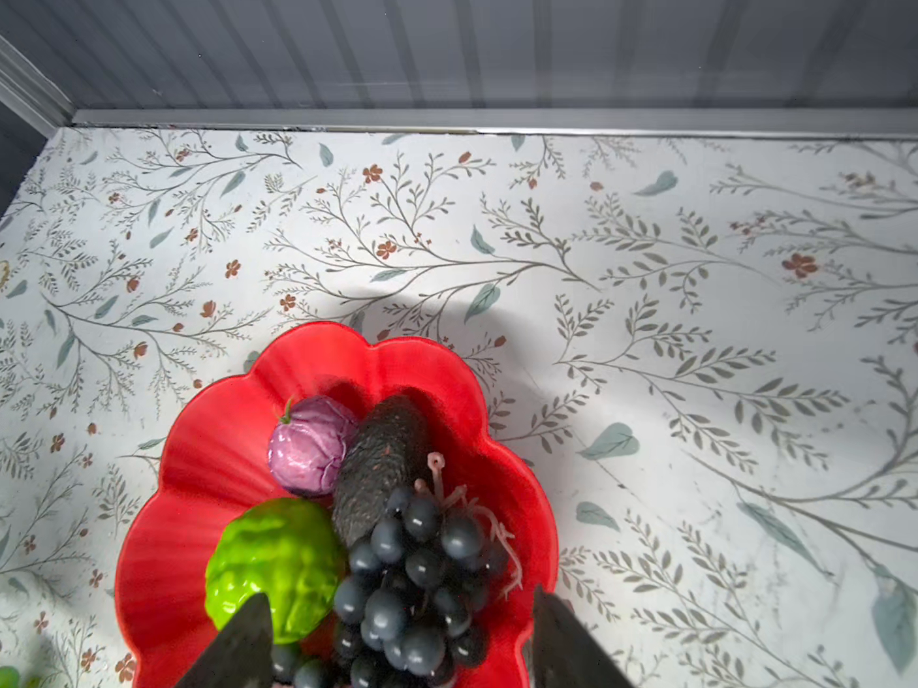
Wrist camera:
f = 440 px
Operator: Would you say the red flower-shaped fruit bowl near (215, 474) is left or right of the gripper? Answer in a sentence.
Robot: Aligning the TCP with the red flower-shaped fruit bowl requires a shift to the left.
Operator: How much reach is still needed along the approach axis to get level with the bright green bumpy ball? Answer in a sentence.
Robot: Looking down the gripper's axis, the fingertips are behind the bright green bumpy ball by 10 cm.
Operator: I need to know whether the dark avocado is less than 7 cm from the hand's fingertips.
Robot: No.
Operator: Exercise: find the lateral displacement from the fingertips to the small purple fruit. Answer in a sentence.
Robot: The arm's lateral step to align the jaws with the small purple fruit is 5 cm left.
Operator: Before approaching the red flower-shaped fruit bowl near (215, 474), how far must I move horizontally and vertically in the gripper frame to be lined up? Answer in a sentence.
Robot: To line the gripper up with the red flower-shaped fruit bowl near (215, 474) in its own frame, it should move 13 cm left and 11 cm down.
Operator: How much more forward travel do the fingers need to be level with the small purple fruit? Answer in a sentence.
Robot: Only counting the approach direction, the small purple fruit is forward of the fingertip plane by 15 cm.
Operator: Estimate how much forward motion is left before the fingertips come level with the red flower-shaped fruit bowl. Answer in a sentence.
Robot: Along the tool axis, the red flower-shaped fruit bowl sits beyond the tool tip by 18 cm.
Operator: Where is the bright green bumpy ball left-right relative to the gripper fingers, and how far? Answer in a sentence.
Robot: Laterally, the bright green bumpy ball lies away from the gripper tips by 6 cm left.
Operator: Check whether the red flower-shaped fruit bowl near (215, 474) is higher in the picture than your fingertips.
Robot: Yes.
